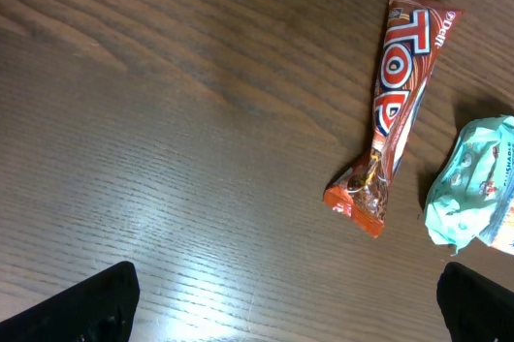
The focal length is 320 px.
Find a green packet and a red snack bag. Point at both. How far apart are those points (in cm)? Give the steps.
Green packet: pixel (465, 195), depth ≈ 24.0 cm
Red snack bag: pixel (422, 20), depth ≈ 20.9 cm
Gap across the image ≈ 12.8 cm
Depth gap = 24.0 - 20.9 = 3.1 cm
Straight-line distance = √(gap across the image² + depth gap²) = √(12.8² + 3.1²) = 13.2 cm
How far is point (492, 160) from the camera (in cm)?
23.1
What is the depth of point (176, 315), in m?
0.25
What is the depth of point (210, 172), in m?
0.23
